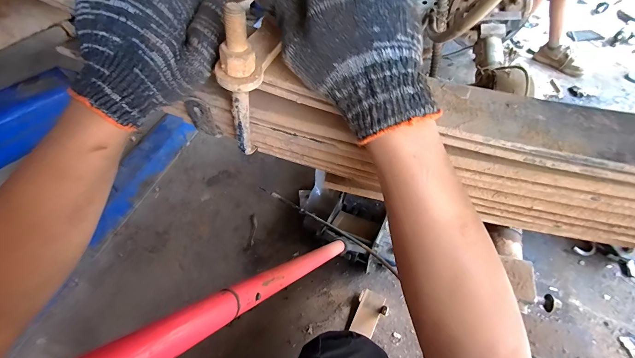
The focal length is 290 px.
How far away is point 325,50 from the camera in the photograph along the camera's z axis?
0.623ft

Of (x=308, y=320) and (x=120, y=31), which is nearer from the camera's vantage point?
(x=120, y=31)

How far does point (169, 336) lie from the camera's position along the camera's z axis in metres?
0.237

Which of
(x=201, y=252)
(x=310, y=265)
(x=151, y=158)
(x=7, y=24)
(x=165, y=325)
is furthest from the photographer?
(x=151, y=158)

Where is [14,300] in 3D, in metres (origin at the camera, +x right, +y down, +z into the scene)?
(-0.241, 0.096, 0.231)

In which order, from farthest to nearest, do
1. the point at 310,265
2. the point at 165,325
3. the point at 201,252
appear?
the point at 201,252 → the point at 310,265 → the point at 165,325

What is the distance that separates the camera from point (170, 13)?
0.212 metres

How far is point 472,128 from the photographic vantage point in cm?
22.0

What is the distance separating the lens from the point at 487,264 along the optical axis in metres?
0.189

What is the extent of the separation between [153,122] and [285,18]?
144.2 centimetres

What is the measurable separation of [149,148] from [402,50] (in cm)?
136.8

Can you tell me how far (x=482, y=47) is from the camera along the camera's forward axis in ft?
3.476

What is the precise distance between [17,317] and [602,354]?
3.955ft

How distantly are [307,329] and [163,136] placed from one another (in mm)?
1054

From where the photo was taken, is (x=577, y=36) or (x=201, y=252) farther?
(x=577, y=36)

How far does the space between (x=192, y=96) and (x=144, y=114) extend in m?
0.048

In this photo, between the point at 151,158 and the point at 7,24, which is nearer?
the point at 7,24

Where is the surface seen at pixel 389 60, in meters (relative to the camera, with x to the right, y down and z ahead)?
(0.046, -0.075, 0.184)

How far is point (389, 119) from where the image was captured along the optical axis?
0.594ft

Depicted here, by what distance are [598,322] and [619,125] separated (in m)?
0.956

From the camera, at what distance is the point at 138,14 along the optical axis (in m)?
0.211

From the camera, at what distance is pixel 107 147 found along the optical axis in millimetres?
234

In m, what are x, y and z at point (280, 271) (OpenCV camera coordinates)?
(-0.056, 0.139, 0.437)
